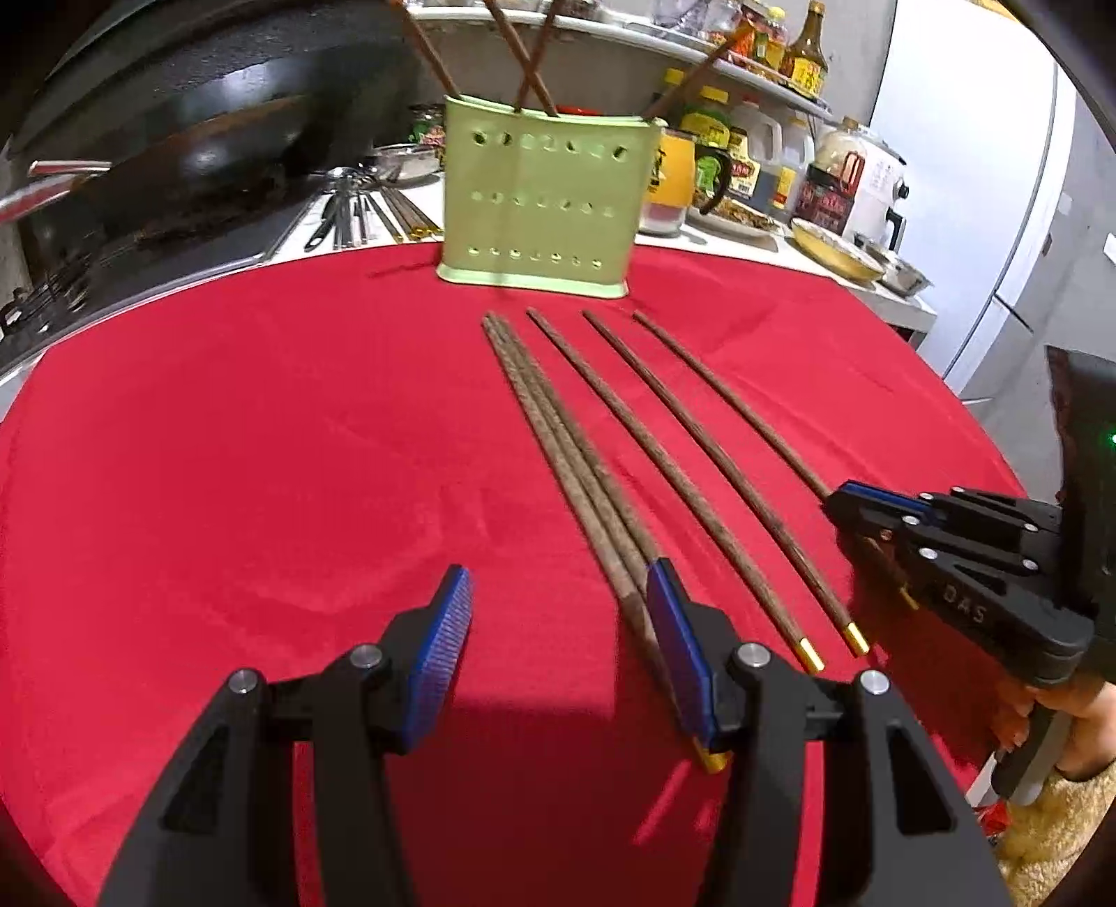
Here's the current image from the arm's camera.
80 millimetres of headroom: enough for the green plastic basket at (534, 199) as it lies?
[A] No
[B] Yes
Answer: A
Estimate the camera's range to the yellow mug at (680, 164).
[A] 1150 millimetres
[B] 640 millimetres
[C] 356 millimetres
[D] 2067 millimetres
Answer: C
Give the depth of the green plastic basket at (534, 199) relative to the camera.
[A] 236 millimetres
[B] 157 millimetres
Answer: A
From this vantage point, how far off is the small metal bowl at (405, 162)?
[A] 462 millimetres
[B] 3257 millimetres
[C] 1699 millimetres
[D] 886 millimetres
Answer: A
